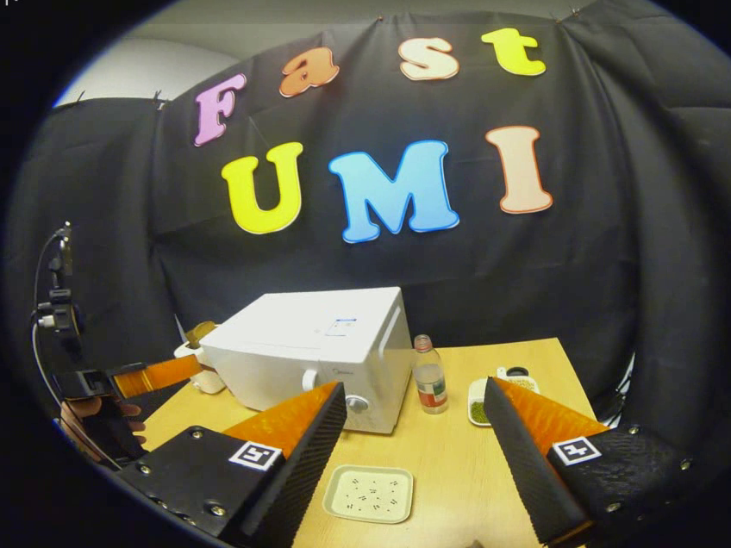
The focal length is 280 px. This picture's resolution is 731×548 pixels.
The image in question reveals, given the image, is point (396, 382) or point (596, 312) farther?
point (596, 312)

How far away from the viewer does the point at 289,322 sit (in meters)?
0.545

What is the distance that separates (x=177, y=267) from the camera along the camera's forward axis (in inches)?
38.72

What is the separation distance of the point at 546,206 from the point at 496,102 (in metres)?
0.389

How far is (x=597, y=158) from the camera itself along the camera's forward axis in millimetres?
532

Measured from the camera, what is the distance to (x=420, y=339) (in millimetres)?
454

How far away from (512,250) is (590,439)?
74.4cm

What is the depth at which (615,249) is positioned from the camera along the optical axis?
578 mm

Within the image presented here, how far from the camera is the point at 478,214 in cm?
70.5

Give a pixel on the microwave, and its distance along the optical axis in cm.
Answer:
[315, 351], 42.3 cm

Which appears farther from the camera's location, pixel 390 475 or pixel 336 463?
pixel 336 463

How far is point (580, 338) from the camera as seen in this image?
68.0cm

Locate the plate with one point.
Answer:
(369,494)

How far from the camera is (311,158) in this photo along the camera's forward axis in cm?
79.2

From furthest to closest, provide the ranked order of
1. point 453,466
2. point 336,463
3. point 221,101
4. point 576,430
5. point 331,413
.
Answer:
1. point 221,101
2. point 336,463
3. point 453,466
4. point 331,413
5. point 576,430

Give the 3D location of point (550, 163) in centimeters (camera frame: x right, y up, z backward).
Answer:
(51.2, 36.6, -59.9)

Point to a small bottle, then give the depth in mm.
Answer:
(428, 377), 459 mm

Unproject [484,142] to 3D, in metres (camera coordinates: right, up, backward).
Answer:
(0.319, 0.426, -0.646)

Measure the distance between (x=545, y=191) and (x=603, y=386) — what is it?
2.862ft

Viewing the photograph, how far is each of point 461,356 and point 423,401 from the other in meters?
0.229
